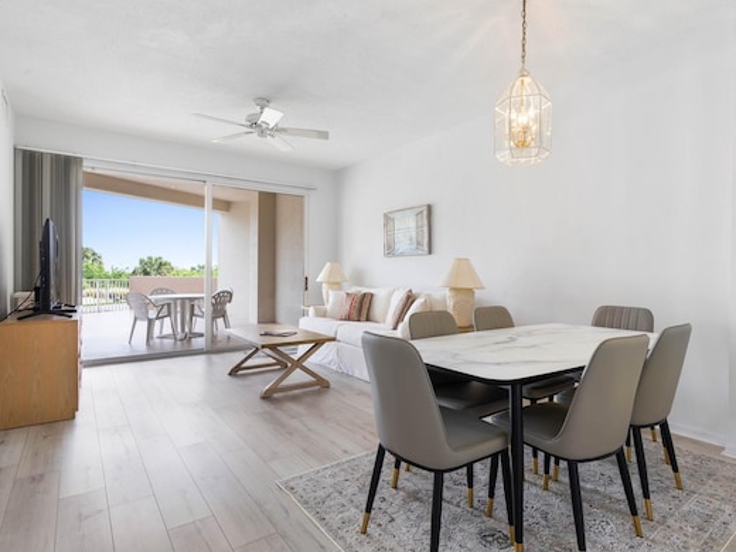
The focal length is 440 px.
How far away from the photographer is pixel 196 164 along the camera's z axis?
18.5 ft

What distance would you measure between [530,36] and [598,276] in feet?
6.23

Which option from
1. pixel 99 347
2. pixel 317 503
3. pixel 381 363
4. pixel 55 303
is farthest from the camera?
pixel 99 347

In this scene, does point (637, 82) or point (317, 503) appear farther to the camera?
point (637, 82)

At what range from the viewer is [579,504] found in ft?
5.30

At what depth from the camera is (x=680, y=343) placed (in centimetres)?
201

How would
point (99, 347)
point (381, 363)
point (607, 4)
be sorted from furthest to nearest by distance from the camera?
point (99, 347) > point (607, 4) > point (381, 363)

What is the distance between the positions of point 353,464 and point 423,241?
3213 mm

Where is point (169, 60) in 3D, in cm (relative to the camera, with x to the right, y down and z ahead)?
(-151, -163, 332)

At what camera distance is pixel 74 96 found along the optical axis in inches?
160

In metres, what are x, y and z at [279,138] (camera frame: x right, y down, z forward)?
(-0.85, -1.32, 4.18)

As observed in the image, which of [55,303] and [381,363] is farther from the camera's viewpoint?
[55,303]

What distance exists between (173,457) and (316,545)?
126cm

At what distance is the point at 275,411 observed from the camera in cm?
345

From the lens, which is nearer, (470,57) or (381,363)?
(381,363)

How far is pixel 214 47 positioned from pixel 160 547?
3053 millimetres

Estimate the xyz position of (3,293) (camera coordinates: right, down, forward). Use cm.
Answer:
(-313, 15, 376)

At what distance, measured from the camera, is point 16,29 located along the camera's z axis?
2.91m

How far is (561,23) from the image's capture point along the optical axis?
276 cm

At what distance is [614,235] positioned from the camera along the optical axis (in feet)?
11.3

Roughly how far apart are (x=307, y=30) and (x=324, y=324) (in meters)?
3.22

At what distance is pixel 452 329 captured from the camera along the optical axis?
2748 millimetres

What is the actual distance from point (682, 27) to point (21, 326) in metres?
4.88
